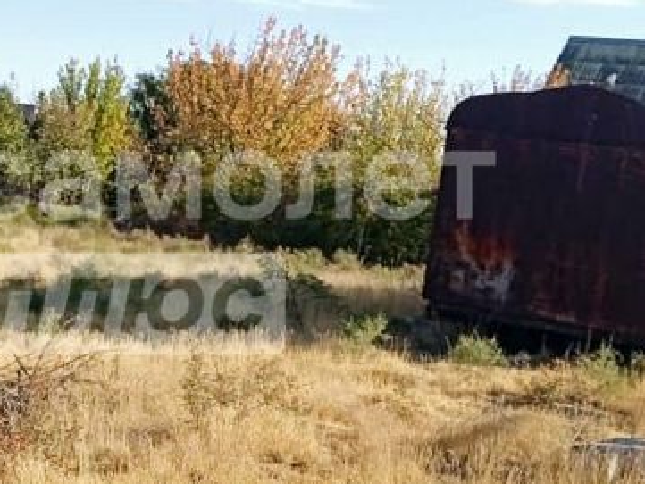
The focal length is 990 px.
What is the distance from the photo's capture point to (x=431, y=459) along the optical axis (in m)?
6.94

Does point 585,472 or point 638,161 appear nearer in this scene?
point 585,472

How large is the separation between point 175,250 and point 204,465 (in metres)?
13.9

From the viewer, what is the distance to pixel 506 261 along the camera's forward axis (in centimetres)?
1295

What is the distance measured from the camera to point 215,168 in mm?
23986

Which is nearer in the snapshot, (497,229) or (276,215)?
(497,229)

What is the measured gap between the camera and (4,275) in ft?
49.2

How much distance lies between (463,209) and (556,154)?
4.41 ft

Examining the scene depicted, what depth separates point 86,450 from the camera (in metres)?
6.16

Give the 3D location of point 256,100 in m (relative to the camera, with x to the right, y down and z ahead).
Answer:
(-1.87, -3.91, 27.32)

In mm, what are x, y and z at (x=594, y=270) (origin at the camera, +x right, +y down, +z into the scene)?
(3278, 353, 12475)

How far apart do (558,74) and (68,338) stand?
86.9 ft

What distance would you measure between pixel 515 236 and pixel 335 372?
13.1 feet

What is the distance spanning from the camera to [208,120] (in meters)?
27.2

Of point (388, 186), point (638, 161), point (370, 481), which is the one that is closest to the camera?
point (370, 481)

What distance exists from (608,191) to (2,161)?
791 inches

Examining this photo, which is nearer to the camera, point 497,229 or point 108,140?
point 497,229

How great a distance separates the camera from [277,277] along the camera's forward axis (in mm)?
14914

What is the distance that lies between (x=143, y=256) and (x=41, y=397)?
38.0 ft

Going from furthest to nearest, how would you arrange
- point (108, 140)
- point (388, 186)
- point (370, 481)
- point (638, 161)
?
1. point (108, 140)
2. point (388, 186)
3. point (638, 161)
4. point (370, 481)

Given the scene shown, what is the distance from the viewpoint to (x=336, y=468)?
21.6ft

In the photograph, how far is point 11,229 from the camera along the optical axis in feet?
70.0

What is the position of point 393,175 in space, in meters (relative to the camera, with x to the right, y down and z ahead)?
(1.52, -1.45, 22.00)
